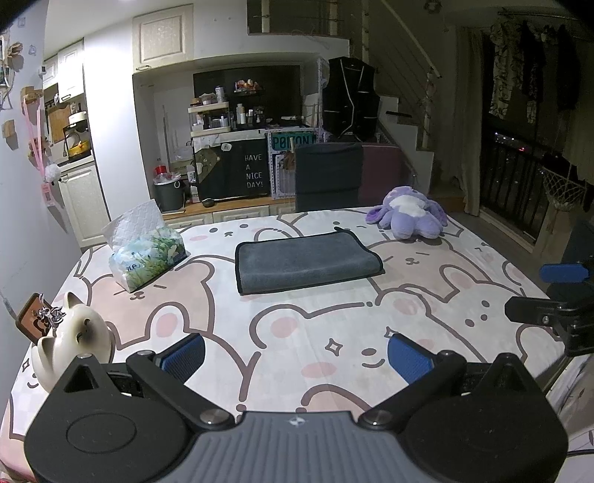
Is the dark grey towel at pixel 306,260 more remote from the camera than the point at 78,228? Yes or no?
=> no
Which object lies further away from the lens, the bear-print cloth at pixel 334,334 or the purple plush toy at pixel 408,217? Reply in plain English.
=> Probably the purple plush toy.
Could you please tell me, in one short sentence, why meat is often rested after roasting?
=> Resting helps the meat keep its juices when it is cut.
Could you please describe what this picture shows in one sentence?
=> A robot's grippers are in front of a table covered with a cartoon-print cloth, which holds a dark grey cloth, a purple plush toy, a plastic-wrapped pack and a white animal figurine, with shelves and a staircase in the room behind.
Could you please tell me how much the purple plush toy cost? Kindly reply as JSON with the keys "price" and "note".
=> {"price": null, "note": "The price can't be told from the photo."}
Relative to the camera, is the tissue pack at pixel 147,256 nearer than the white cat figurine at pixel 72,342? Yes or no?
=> no
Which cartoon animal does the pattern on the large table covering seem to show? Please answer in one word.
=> Bear
